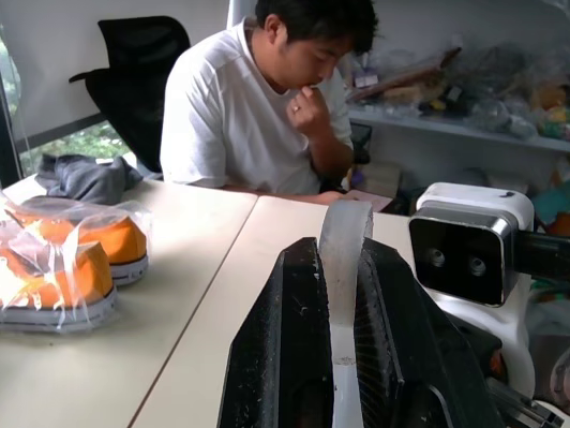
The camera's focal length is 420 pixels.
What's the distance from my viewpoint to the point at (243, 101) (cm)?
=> 88.1 cm.
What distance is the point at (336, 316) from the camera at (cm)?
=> 9.1 cm.
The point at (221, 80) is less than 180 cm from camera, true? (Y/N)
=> Y.
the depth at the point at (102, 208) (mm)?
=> 447 mm.
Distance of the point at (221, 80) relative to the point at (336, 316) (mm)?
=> 828 mm.
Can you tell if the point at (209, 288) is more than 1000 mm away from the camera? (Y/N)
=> N.
